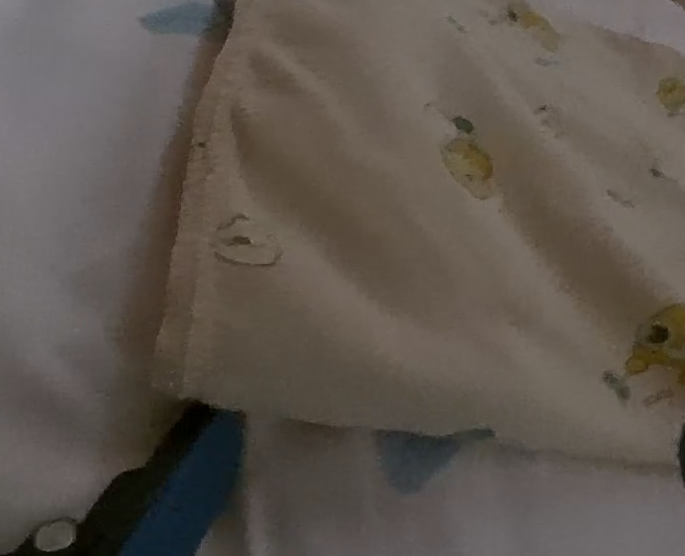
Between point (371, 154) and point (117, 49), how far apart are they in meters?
0.072

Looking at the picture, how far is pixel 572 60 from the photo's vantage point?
23.4cm

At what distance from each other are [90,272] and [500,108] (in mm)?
113

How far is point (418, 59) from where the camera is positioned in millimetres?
155

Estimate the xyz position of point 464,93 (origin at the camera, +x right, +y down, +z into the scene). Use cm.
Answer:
(3.2, -5.0, 15.7)

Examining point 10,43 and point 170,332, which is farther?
point 10,43

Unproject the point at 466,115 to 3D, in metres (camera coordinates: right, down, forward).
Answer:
(0.032, -0.042, 0.153)

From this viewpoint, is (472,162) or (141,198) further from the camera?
(472,162)

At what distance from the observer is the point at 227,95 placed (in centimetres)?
13.0

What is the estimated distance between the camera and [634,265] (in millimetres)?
151

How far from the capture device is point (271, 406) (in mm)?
102

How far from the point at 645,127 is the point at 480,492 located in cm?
18.7

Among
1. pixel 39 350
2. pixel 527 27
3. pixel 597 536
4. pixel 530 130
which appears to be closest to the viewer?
pixel 39 350

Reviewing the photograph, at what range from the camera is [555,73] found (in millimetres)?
217

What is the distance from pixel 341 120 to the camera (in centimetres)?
13.1

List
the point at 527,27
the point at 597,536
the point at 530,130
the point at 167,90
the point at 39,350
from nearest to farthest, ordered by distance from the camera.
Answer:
1. the point at 39,350
2. the point at 597,536
3. the point at 167,90
4. the point at 530,130
5. the point at 527,27

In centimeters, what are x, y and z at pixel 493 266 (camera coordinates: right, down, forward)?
(3.3, -0.2, 13.3)

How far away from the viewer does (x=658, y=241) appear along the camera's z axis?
0.173m

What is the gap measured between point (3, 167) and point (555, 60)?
204 millimetres

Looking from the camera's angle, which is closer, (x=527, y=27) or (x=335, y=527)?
(x=335, y=527)

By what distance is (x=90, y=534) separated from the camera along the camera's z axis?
7.3 cm

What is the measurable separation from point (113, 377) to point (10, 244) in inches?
1.27
